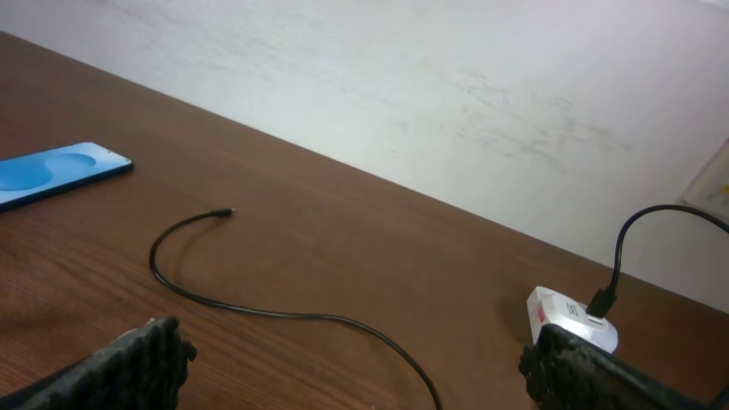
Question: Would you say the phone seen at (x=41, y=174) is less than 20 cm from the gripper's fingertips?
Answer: no

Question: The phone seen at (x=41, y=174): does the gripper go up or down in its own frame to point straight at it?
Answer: down

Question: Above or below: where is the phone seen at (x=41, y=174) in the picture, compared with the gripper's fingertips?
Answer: above

